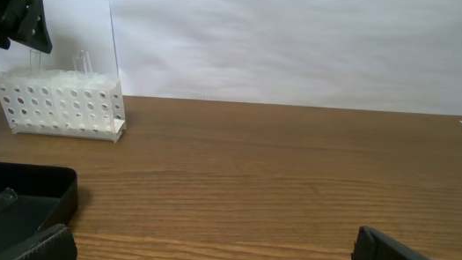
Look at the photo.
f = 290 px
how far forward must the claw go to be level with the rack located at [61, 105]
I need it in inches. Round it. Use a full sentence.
Looking down the gripper's axis, the fingertips are behind the rack located at [61, 105] by 14 inches.
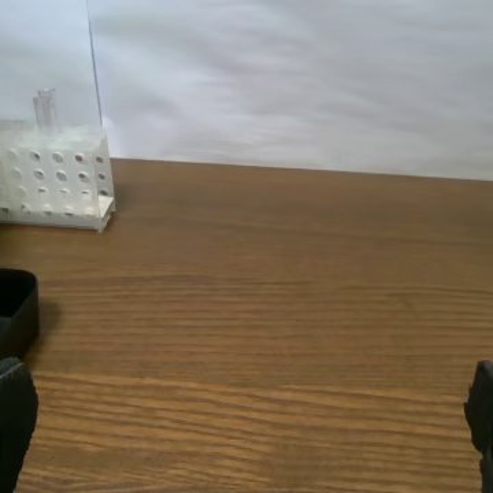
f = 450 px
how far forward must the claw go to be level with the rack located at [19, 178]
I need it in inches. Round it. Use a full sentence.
Looking down the gripper's axis, the fingertips are behind the rack located at [19, 178] by 14 inches.
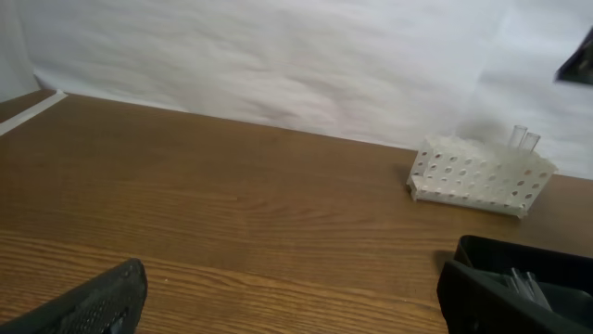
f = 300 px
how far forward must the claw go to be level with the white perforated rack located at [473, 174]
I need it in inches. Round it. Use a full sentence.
Looking down the gripper's axis, the fingertips are behind the white perforated rack by 13 inches.
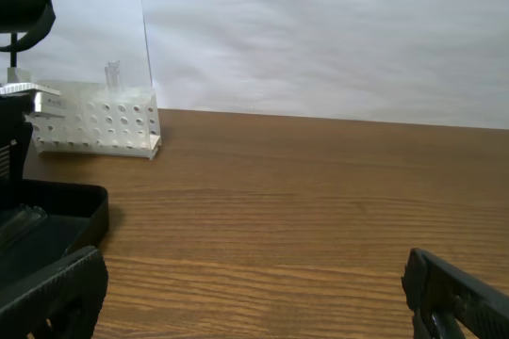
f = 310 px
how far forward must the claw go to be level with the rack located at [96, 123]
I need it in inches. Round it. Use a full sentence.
Looking down the gripper's axis, the fingertips are behind the rack located at [96, 123] by 14 inches.
